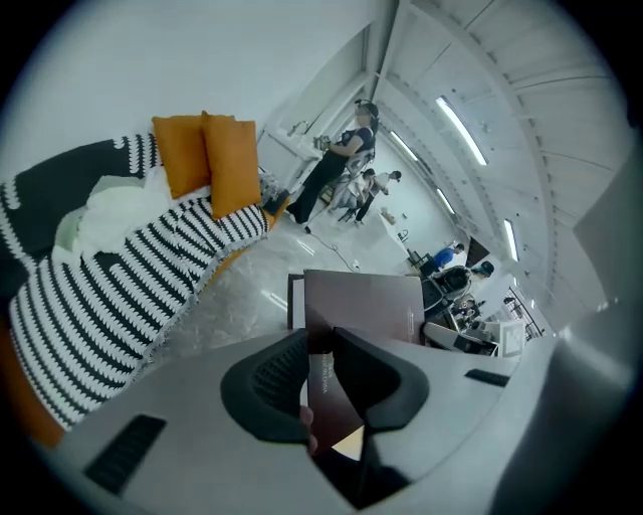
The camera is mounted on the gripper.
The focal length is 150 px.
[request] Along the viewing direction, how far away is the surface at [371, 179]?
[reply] about 3.213 m
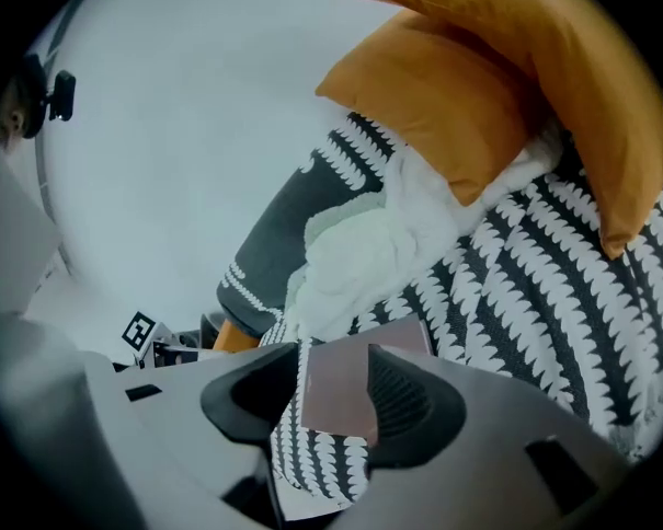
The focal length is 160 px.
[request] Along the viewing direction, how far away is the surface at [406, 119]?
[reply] about 0.205 m
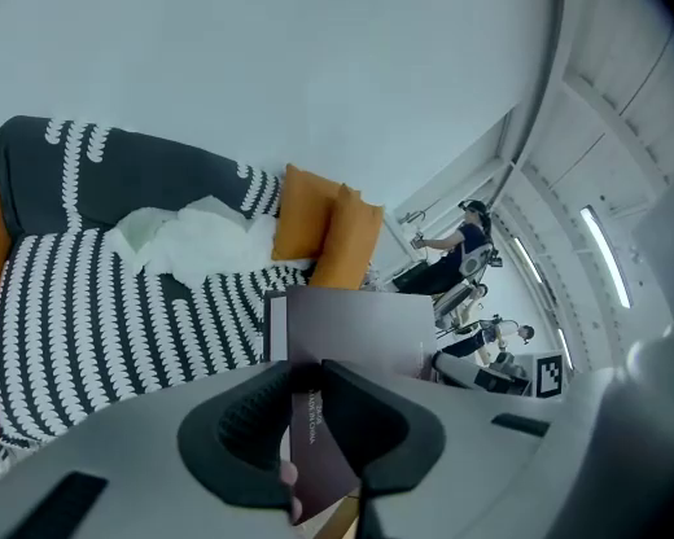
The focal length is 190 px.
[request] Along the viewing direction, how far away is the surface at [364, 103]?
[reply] about 0.679 m
